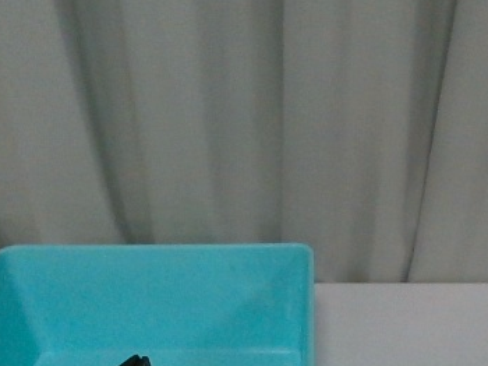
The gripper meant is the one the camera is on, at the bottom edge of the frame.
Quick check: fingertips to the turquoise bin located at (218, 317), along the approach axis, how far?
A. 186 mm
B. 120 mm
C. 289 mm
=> C
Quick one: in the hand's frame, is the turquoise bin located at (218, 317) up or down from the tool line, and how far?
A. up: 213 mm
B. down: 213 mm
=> B
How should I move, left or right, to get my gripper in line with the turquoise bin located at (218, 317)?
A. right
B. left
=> B
